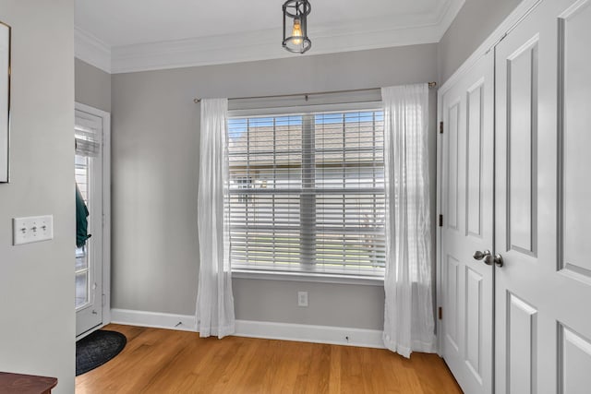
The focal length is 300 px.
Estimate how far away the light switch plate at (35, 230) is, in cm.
134.1
